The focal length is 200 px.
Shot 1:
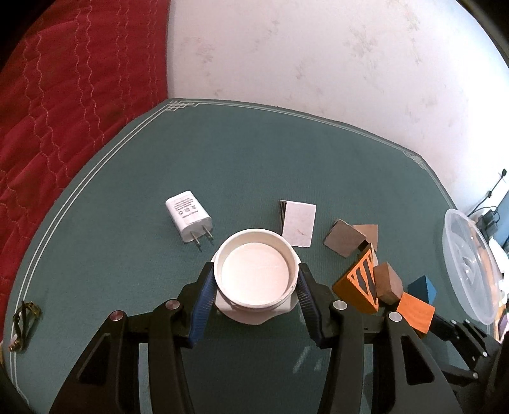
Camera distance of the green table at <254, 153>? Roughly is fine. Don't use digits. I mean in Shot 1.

two hundred seventy-eight millimetres

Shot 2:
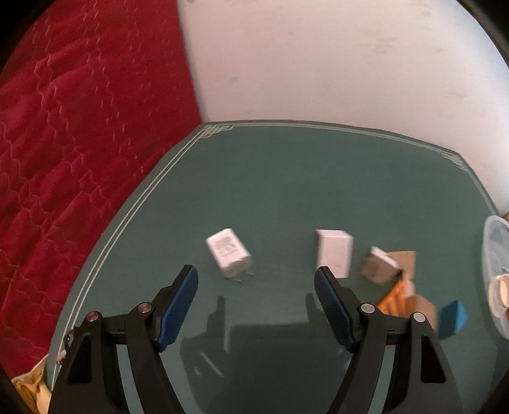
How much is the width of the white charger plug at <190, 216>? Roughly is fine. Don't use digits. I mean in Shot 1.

twenty-nine millimetres

